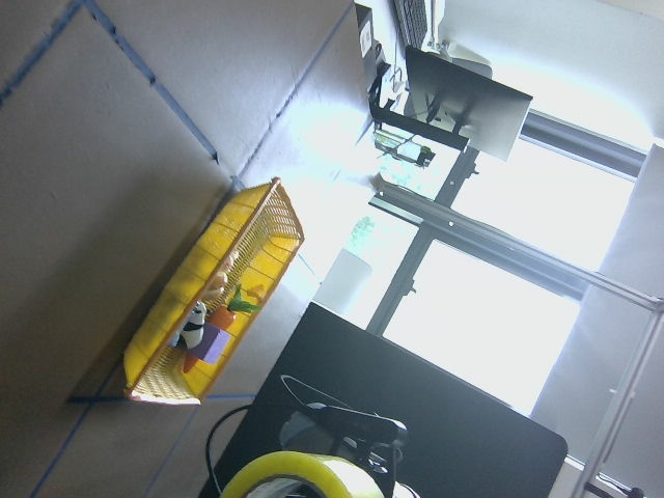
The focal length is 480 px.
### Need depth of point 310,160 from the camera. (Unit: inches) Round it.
Point 310,160 sits about 41in away.

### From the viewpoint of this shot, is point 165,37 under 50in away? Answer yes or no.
Yes

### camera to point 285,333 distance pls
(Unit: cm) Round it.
145cm, roughly.

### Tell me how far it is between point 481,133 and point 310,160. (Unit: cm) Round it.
That's roughly 75cm.

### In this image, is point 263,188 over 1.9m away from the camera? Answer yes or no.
No

